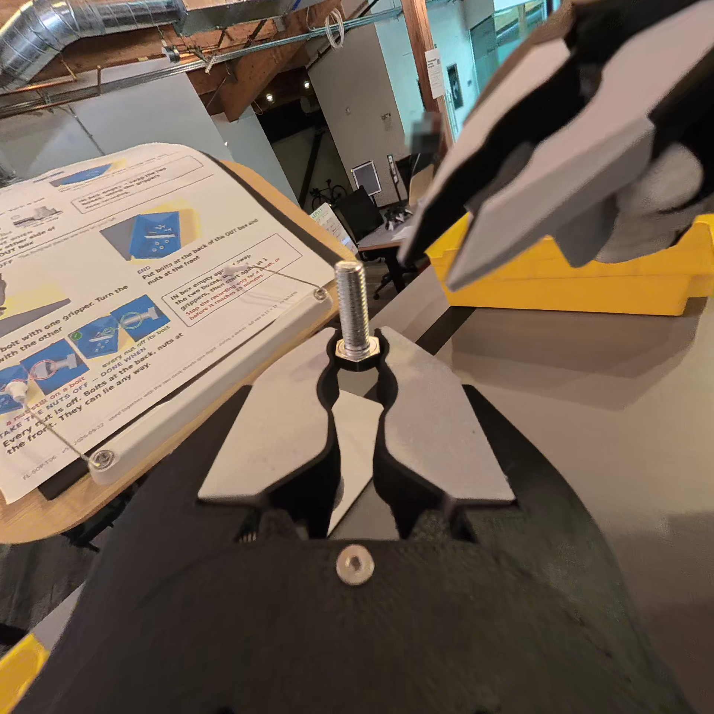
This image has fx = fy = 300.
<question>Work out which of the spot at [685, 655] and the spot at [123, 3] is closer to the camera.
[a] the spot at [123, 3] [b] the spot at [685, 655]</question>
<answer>[b]</answer>
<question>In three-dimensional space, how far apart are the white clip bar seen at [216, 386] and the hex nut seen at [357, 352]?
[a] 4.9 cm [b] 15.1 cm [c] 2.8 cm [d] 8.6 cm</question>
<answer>[b]</answer>
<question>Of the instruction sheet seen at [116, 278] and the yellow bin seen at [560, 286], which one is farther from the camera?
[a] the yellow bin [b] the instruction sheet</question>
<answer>[a]</answer>
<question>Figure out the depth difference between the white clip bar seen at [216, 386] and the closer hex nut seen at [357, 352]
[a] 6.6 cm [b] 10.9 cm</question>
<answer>[b]</answer>
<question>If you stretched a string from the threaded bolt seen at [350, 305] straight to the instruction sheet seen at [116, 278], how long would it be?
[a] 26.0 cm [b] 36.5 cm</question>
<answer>[a]</answer>
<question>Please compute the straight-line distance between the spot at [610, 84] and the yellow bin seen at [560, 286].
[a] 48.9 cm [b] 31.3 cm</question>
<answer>[b]</answer>
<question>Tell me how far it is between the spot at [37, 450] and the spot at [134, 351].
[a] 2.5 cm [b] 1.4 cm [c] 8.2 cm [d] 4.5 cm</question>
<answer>[c]</answer>
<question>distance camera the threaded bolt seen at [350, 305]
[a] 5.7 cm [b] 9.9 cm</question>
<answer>[b]</answer>
